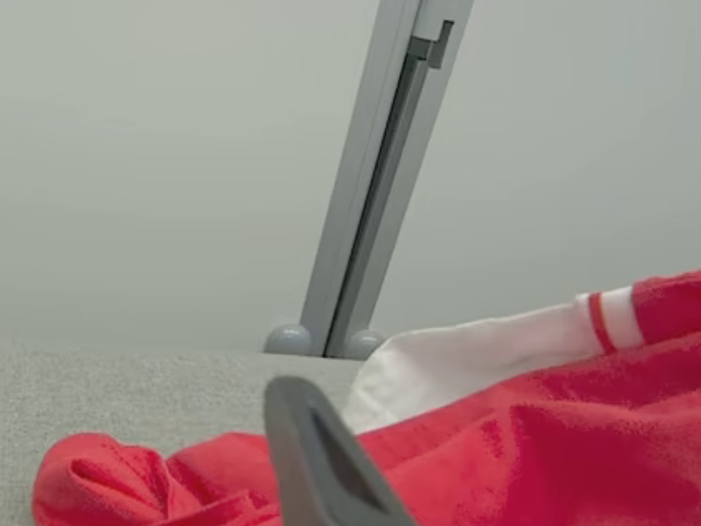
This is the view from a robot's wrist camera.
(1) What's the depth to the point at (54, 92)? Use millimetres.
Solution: Depth: 589 millimetres.
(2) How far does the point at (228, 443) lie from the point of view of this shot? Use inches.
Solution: I'd say 10.2 inches.
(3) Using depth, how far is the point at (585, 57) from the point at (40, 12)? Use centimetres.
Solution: About 41.1 centimetres, straight-line.
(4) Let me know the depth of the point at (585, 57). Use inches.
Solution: Roughly 27.5 inches.
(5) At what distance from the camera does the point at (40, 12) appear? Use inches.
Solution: Maybe 22.3 inches.
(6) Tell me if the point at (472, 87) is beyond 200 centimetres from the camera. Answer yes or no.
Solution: no
